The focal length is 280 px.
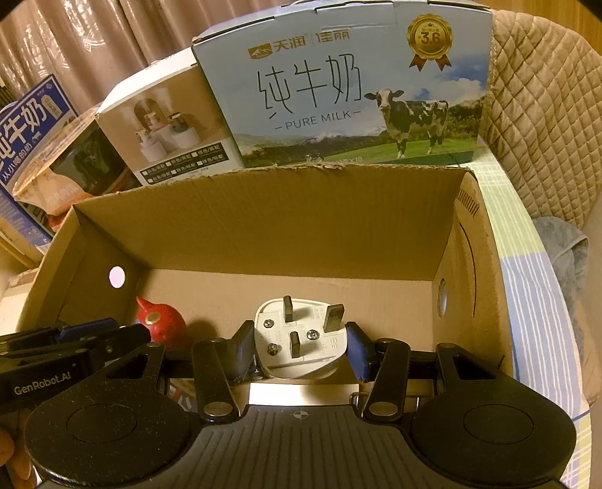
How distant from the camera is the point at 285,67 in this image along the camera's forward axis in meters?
0.196

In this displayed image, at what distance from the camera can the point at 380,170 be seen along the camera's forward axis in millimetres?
138

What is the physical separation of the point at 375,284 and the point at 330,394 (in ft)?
0.333

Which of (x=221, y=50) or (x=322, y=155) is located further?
(x=322, y=155)

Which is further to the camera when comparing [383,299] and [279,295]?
[279,295]

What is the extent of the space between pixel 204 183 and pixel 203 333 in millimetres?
148

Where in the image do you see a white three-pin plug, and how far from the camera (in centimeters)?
(297, 338), 12.1 centimeters

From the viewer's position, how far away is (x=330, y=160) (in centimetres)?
28.4

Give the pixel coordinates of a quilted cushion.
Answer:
(537, 112)

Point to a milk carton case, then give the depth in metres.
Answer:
[338, 94], 0.220 metres

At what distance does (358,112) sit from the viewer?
0.236 meters

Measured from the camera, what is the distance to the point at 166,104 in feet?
0.699

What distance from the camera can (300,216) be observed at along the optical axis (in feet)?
0.597

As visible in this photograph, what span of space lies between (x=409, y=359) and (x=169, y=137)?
0.930 feet

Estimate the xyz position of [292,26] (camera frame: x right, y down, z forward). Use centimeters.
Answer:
(-0.7, -18.3, 16.4)

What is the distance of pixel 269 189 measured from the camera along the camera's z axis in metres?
0.165

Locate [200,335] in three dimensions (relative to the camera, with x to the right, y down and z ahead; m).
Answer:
(-0.096, 0.071, 0.251)

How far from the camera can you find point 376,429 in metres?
0.050

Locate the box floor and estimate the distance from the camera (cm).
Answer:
(301, 286), 25.5 cm

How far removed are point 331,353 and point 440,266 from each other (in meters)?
0.122

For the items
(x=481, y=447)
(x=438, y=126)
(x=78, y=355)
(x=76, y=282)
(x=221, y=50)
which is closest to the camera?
(x=481, y=447)
